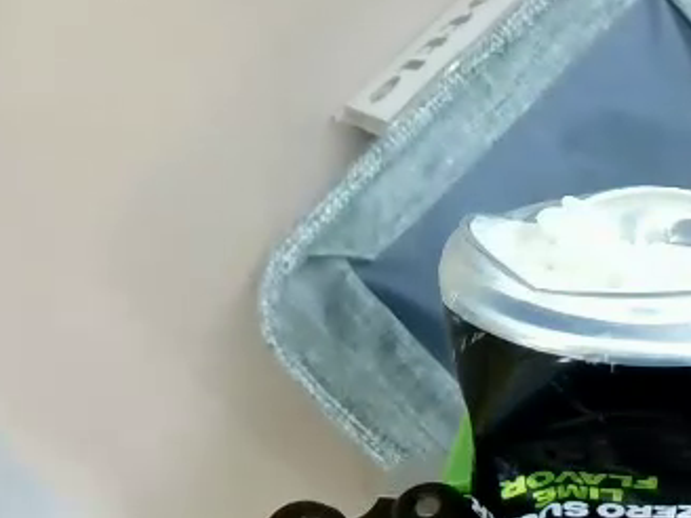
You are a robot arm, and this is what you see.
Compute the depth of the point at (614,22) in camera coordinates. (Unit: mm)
About 339 mm.
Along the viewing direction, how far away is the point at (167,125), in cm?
Roughly 33.9 cm.
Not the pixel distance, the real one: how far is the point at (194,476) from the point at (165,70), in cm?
About 18.7 cm apart.
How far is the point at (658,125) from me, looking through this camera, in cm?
34.2 cm from the camera.
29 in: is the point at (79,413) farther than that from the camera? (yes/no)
no
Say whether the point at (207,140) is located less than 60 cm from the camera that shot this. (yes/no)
yes
